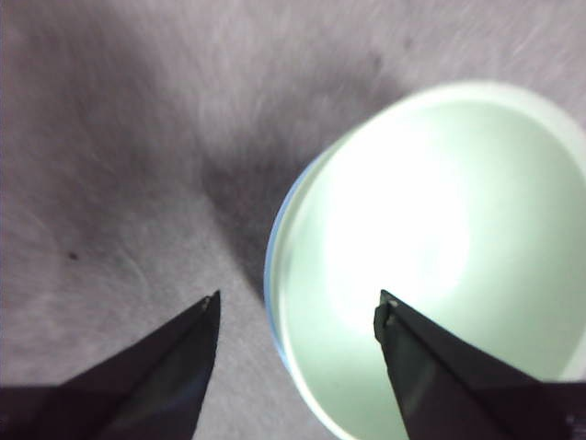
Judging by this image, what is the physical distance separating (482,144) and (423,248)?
0.066m

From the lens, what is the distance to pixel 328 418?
0.167m

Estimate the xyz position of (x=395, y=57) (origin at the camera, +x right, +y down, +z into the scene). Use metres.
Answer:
(0.063, -0.101, 0.259)

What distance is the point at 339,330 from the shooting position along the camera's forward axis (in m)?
0.220

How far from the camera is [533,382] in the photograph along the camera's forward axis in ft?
0.236

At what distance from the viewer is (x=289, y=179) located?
9.34 inches

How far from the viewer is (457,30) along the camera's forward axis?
10.72 inches

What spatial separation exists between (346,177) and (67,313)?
0.155 metres

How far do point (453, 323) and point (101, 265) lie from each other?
0.184m

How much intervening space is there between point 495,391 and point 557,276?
5.97 inches

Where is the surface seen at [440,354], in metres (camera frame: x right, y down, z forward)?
(0.032, 0.029, 0.090)

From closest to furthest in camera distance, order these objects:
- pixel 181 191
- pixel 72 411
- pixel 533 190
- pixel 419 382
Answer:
pixel 72 411, pixel 419 382, pixel 533 190, pixel 181 191

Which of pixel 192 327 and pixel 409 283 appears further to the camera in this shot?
pixel 409 283

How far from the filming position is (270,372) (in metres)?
0.228

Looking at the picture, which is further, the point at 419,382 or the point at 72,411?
the point at 419,382

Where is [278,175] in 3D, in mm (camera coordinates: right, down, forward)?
(-8, -25, 236)

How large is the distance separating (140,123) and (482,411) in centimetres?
20.3

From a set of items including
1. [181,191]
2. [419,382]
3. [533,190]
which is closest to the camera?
[419,382]

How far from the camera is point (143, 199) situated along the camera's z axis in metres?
0.217

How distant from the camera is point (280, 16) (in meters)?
0.243

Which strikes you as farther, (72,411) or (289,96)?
(289,96)

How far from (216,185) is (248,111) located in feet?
0.150

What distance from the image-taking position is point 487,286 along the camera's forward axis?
0.217 m
